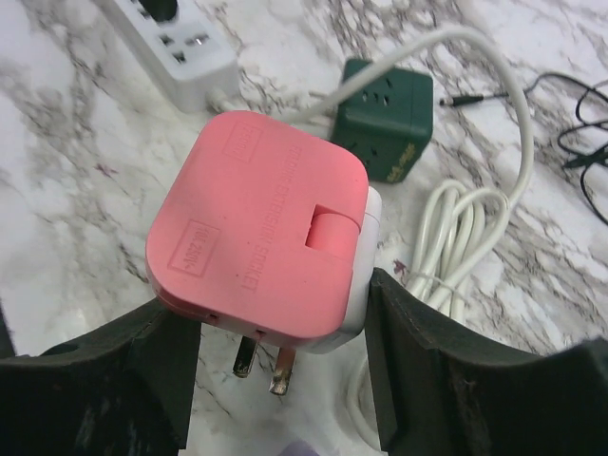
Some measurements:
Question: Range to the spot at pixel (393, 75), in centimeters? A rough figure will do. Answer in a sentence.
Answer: The distance from the camera to the spot at pixel (393, 75) is 23 centimeters.

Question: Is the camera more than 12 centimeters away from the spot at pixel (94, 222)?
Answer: yes

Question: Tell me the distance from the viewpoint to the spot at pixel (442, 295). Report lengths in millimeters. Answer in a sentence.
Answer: The estimated depth of the spot at pixel (442, 295) from the camera is 205 millimeters.

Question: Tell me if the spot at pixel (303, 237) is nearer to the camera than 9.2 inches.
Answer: yes

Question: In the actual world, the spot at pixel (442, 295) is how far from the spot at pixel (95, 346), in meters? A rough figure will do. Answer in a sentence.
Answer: The actual distance between the spot at pixel (442, 295) and the spot at pixel (95, 346) is close to 0.18 meters.

